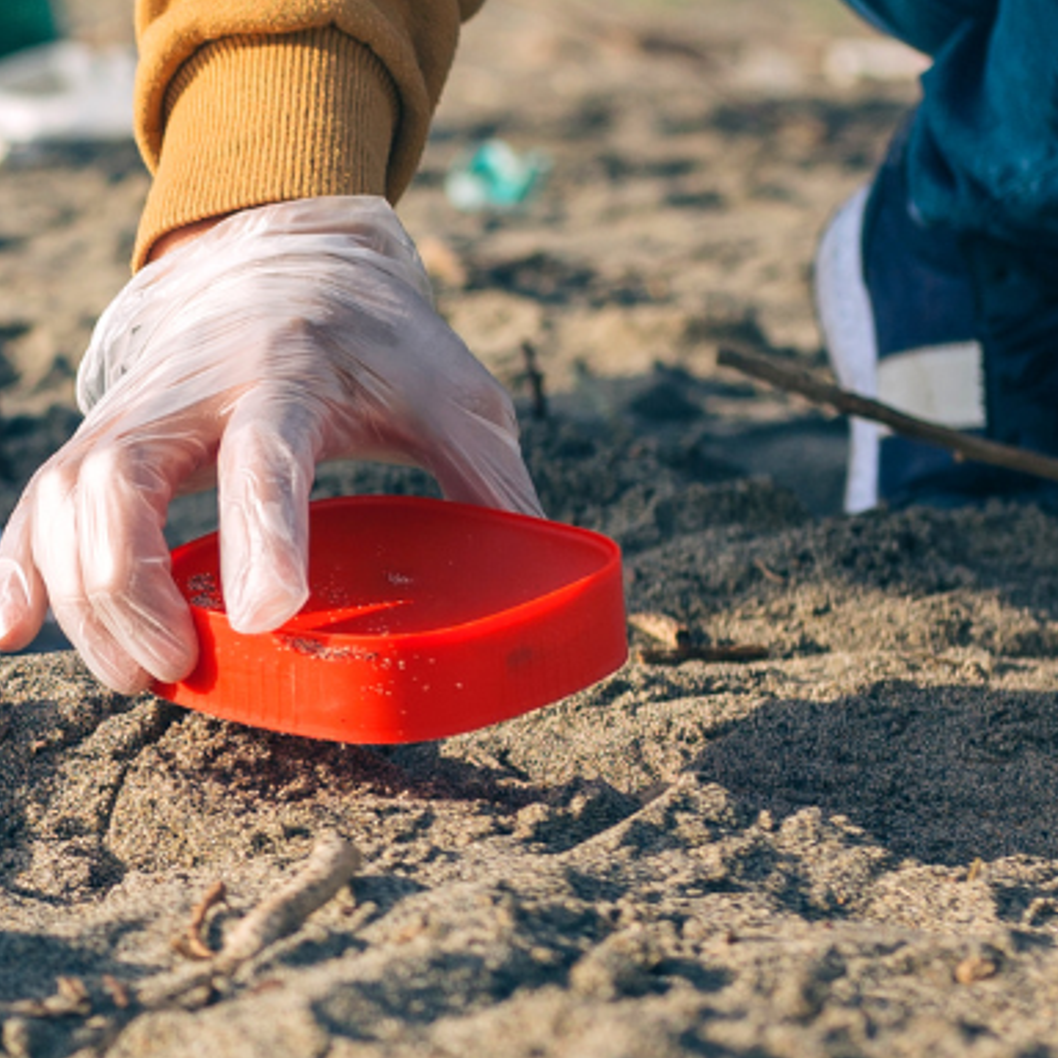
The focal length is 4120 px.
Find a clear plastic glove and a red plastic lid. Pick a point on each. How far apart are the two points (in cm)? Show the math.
Clear plastic glove: at (243, 420), depth: about 117.5 cm
Red plastic lid: at (414, 624), depth: about 119.1 cm
Offset across the image: about 7.6 cm
Depth offset = 119.1 - 117.5 = 1.6 cm
Distance = sqrt(offset across the image^2 + depth offset^2) = sqrt(7.6^2 + 1.6^2) = 7.8 cm
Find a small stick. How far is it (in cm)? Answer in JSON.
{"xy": [1026, 455], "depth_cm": 136.9}
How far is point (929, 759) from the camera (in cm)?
125.8
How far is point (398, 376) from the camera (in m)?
1.207
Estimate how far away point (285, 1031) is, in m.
1.062
